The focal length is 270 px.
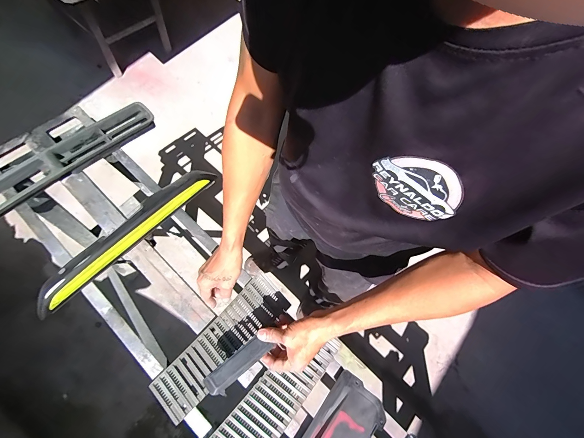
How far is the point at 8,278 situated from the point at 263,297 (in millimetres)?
1698

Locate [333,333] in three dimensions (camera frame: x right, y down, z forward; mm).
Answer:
(64, 177, 419)

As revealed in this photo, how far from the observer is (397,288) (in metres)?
0.395

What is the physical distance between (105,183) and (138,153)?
0.787ft

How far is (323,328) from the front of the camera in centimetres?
42.2

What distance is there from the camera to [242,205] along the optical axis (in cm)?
47.0

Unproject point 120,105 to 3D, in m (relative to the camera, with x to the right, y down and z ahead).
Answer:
(-1.104, -0.732, 1.765)

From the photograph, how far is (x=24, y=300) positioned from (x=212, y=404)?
1.554 meters

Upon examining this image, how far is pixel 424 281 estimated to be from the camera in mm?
375

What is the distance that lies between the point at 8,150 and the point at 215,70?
146.7 cm

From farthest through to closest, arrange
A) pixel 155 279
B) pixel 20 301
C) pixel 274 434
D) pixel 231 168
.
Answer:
pixel 20 301
pixel 155 279
pixel 274 434
pixel 231 168

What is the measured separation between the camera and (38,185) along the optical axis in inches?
24.81

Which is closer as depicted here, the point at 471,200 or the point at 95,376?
the point at 471,200

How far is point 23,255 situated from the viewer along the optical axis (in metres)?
1.564

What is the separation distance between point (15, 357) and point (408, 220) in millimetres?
1764

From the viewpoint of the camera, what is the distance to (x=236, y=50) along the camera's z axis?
1.904 meters

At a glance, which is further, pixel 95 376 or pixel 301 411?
pixel 95 376

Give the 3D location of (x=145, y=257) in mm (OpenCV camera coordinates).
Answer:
(-331, 87, 615)

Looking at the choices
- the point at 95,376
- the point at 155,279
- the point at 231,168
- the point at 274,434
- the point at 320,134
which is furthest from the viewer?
the point at 95,376

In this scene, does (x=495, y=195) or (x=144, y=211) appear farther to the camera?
(x=144, y=211)

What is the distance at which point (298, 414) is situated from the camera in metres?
0.519

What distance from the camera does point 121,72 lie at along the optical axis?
175.2 cm

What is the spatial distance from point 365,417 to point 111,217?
2.284ft
